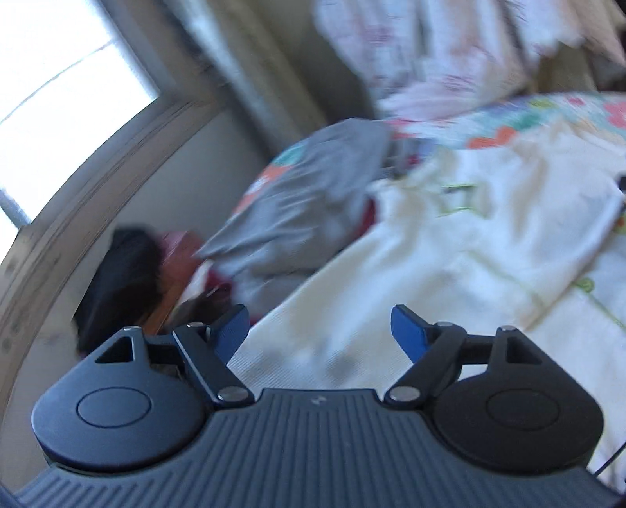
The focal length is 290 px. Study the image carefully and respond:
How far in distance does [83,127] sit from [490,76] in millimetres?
1233

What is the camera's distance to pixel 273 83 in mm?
909

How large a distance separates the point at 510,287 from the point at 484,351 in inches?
8.49

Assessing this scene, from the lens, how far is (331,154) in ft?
1.90

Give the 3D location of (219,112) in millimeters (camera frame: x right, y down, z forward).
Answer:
(-378, -506, 1018)

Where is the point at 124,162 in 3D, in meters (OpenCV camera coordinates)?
(-0.594, -0.248, 0.742)

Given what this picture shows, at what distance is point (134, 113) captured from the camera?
0.86 m

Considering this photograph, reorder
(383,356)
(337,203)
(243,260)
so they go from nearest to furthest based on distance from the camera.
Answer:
(383,356) < (243,260) < (337,203)

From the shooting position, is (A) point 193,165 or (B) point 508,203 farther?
(A) point 193,165

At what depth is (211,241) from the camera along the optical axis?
0.47 meters

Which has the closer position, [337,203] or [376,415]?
[376,415]

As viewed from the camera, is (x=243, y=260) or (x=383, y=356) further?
(x=243, y=260)

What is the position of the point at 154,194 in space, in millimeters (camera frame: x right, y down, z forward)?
(-515, -155, 824)

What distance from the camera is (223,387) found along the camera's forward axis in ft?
0.21

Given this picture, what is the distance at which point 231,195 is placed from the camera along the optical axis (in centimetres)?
106.4

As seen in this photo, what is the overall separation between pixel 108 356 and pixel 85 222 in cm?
83.2

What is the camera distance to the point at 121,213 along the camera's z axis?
735mm

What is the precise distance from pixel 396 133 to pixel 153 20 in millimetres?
984

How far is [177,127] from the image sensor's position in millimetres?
886

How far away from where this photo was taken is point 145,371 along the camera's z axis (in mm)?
63

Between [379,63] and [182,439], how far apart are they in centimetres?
89.9

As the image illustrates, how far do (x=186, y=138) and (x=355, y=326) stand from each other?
0.91m

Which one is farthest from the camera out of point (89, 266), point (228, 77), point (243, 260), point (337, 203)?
point (228, 77)
